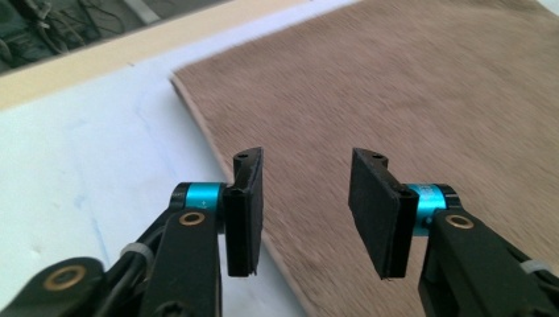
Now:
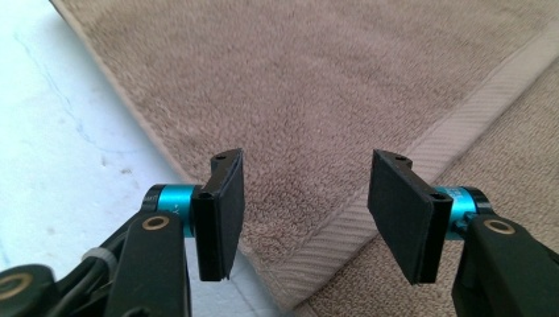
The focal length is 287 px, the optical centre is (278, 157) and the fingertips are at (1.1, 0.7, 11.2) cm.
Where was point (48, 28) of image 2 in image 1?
[165, 104]
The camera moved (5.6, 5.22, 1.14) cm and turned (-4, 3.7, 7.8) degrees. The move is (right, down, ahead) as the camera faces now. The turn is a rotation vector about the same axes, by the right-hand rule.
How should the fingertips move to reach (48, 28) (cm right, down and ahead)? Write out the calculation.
Same point in image 1: (165, 104)
Lens distortion: small
Corrected for the turn = (165, 104) rotated by (4, -3.7, -7.8) degrees = (133, 99)
Parallax in x = 133 − 48 = 85 px
Pixels from centre = 133 − 278 = -145 px
Depth = (focal length × move right − pixels from centre × move ahead) ÷ parallax = (287 × 5.6 − (-145) × 1.14) ÷ 85 = (1607.2 − (-165.3)) ÷ 85 = 1772.5 ÷ 85 = 20.9 cm
Right of the camera ≈ -17.0 cm
Down from the camera ≈ -9.5 cm
From the fingertips = (right, down, depth) − fingertips = (-17.0, -9.5, 20.9) − (1.1, 0.7, 11.2) = (-18.1, -10.2, 9.7) cm
Between the fingers? no
